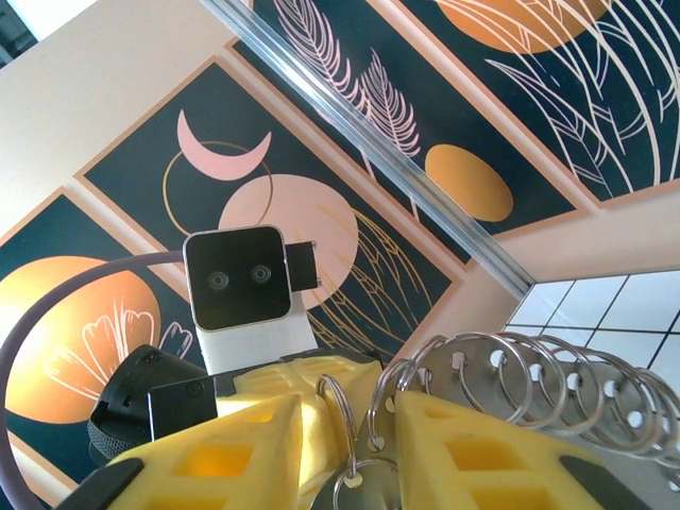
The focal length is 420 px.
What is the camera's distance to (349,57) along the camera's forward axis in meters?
0.68

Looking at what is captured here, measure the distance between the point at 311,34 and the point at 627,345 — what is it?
65.0 cm

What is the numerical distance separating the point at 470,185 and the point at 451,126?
0.12m

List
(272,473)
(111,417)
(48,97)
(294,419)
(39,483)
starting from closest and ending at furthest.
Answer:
(272,473) → (294,419) → (111,417) → (39,483) → (48,97)

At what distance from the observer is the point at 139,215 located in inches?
27.63

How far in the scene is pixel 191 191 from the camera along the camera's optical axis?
0.73 meters

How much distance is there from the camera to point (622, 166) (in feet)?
1.62

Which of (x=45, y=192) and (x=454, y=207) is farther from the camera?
(x=454, y=207)

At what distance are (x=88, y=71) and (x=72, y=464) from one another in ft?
2.09

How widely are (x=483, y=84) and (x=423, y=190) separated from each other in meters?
0.28

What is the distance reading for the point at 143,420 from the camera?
21.7cm

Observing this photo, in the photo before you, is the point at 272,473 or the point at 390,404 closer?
the point at 272,473

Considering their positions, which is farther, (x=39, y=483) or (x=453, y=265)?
(x=453, y=265)

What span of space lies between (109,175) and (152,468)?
2.453 feet

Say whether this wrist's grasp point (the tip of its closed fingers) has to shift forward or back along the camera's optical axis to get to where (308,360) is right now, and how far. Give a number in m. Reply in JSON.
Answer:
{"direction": "forward", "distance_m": 0.060}

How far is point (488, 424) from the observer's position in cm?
7.3

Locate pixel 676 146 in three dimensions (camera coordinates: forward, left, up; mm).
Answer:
(433, -351, 118)

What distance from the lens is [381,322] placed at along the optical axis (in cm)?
77.5

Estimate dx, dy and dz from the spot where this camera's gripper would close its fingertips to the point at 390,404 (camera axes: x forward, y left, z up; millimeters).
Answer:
(14, -11, -3)

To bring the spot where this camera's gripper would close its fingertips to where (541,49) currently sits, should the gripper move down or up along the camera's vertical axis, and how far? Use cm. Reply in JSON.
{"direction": "up", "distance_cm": 26.2}

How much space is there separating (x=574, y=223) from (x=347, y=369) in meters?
0.61

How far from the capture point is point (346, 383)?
11.1cm

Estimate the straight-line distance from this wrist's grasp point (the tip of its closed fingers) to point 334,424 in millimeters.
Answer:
7

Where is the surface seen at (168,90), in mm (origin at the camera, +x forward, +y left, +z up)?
(736, 303, 298)

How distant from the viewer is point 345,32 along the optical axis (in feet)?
2.09

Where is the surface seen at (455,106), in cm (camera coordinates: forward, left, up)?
(60.6, -16.8, 22.1)

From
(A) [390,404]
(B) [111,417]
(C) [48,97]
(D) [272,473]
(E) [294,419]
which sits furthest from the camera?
(C) [48,97]
